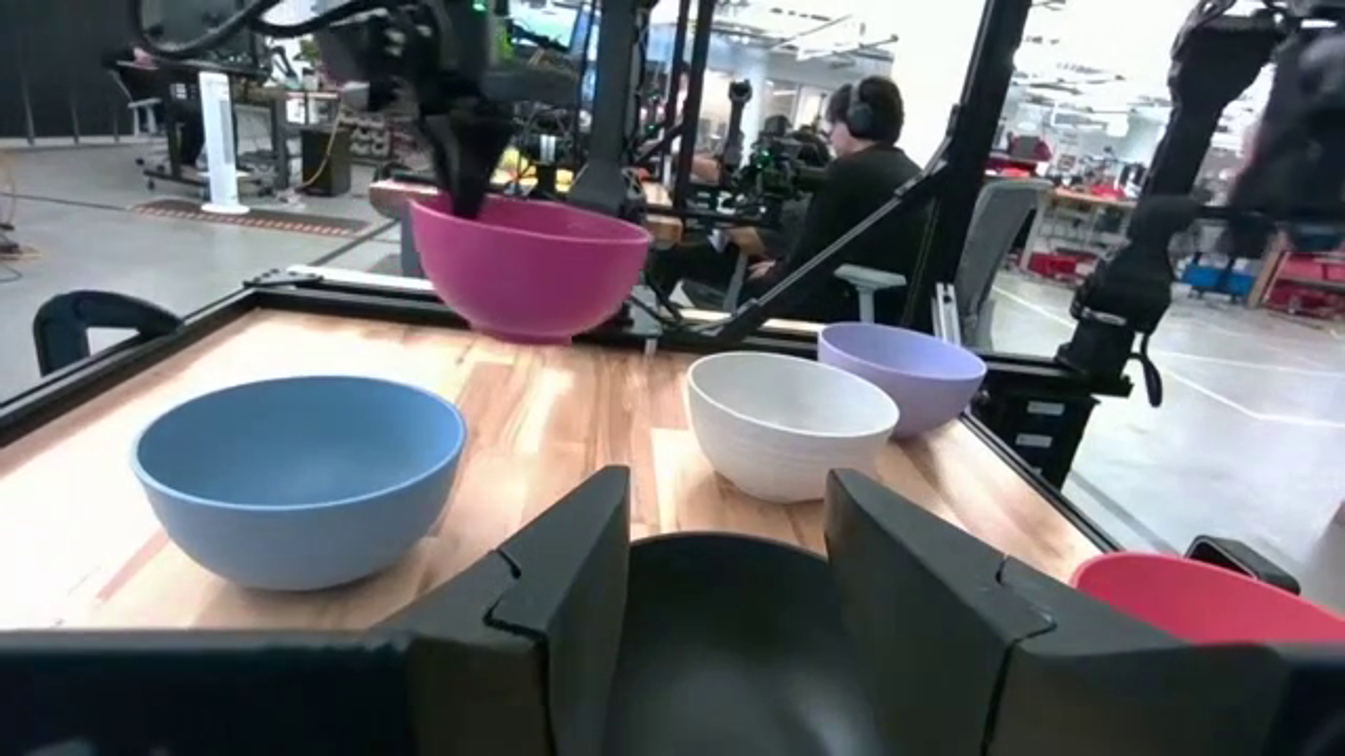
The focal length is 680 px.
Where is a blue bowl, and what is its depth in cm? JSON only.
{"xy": [297, 469], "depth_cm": 39.0}
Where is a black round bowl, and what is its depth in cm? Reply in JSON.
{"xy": [736, 685], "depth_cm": 29.7}
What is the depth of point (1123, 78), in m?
4.402
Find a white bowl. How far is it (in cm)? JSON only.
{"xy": [768, 389], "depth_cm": 55.5}
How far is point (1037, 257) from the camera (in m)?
4.951
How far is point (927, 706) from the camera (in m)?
0.073
